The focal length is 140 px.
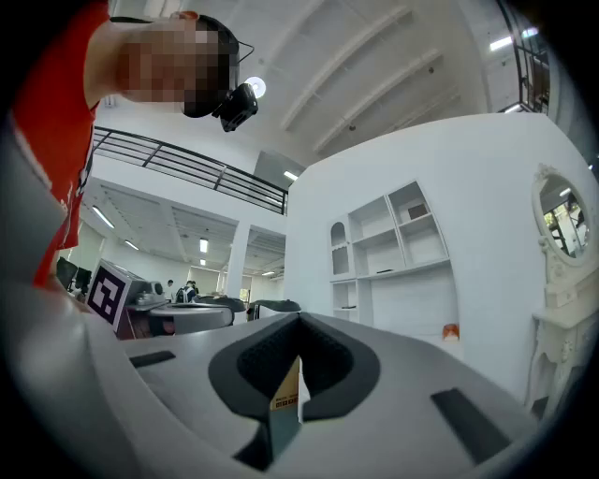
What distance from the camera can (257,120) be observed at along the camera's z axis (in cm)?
327.8

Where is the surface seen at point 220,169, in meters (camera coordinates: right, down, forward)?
(-1.542, -1.340, 2.361)

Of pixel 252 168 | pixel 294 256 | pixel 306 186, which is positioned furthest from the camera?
pixel 252 168

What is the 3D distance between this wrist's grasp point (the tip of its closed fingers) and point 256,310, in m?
1.67

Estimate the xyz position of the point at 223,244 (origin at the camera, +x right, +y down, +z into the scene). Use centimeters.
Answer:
(-201.3, 14.6, 342.5)

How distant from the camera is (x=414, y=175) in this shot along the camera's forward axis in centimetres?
101.9

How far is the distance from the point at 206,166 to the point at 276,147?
196.4cm

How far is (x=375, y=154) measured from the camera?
142.9 cm

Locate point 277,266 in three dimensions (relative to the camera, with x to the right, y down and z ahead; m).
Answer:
(-0.793, 0.945, 4.829)

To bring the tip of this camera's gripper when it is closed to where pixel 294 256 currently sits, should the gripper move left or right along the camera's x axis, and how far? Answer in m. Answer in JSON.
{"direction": "left", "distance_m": 0.087}

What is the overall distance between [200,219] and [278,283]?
4.16 m

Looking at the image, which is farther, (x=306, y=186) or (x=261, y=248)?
(x=261, y=248)

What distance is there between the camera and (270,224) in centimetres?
247.3

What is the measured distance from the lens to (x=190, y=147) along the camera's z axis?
2.29m

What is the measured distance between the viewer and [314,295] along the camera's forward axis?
165.0 centimetres

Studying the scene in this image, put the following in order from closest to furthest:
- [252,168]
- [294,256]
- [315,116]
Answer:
[294,256]
[252,168]
[315,116]

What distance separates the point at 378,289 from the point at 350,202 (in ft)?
3.29

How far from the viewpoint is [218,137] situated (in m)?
2.75

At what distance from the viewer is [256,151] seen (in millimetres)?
3295

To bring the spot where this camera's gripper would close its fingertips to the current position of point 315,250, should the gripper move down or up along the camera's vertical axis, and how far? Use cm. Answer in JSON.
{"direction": "down", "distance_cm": 9.5}

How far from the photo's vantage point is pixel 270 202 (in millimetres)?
2865

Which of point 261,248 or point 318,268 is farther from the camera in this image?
point 261,248

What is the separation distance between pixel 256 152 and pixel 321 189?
2411 millimetres

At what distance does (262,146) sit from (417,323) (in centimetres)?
428.6

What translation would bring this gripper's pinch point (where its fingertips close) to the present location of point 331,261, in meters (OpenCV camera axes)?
(0.301, 0.157, 1.187)

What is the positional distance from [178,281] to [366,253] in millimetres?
6355

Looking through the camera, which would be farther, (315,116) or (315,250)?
(315,116)
